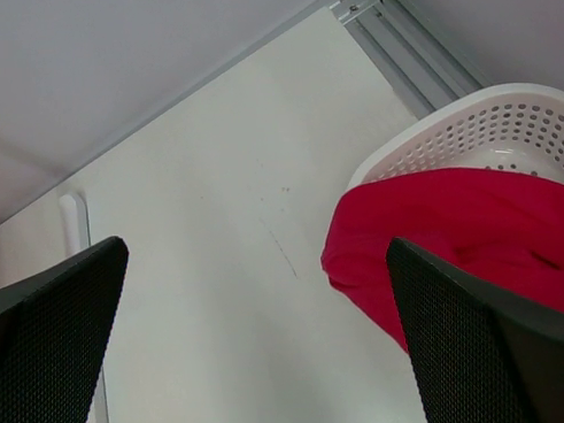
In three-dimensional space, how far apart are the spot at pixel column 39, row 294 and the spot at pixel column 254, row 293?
About 45.1 centimetres
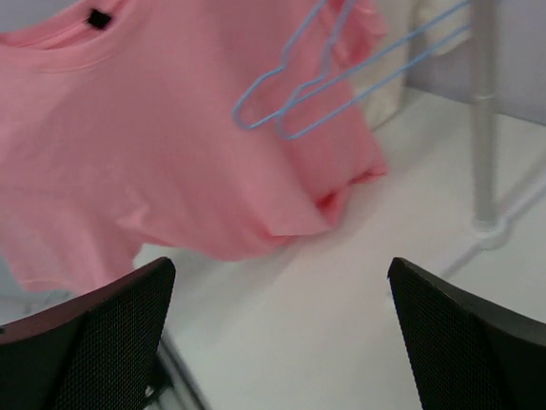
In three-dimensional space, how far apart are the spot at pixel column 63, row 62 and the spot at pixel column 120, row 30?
About 6.0 centimetres
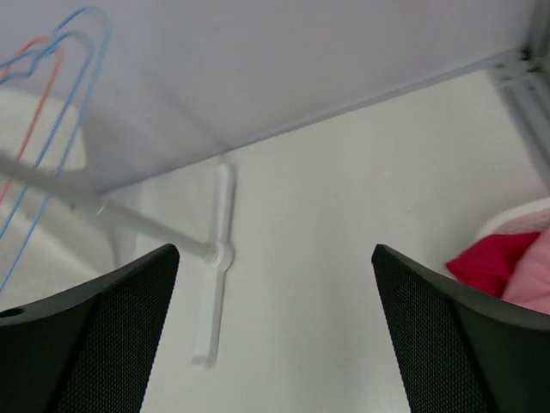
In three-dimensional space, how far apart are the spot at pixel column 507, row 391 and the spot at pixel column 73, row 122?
About 71.6 centimetres
